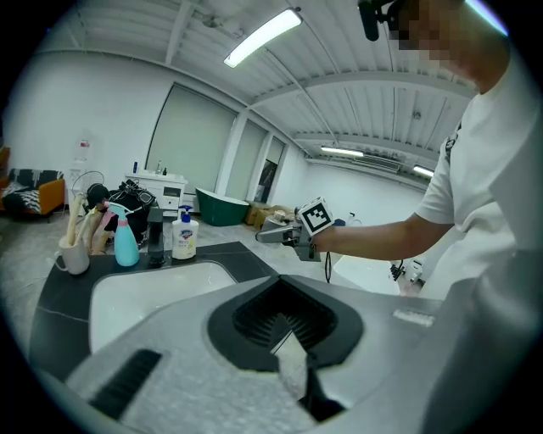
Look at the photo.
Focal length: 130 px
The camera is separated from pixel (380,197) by 11 ft.
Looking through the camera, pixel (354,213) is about 13 ft away.
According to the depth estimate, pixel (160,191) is 5 ft from the camera.
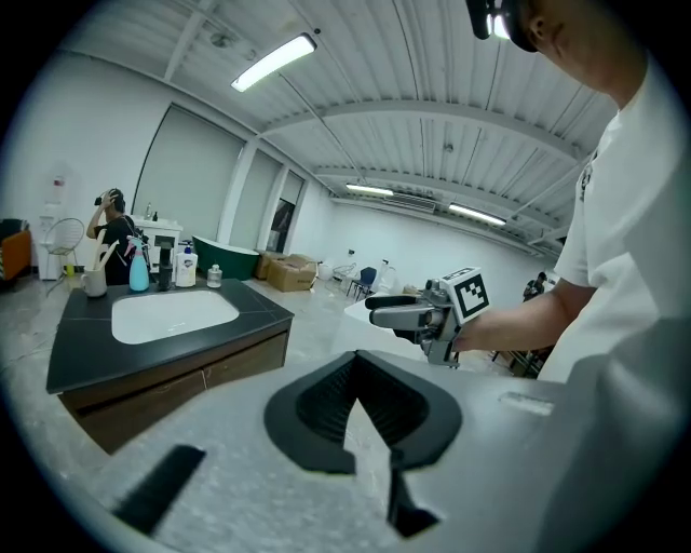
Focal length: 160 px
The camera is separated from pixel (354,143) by 8 ft.
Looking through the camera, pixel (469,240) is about 13 ft away.
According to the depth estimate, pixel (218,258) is 7 ft from the camera.
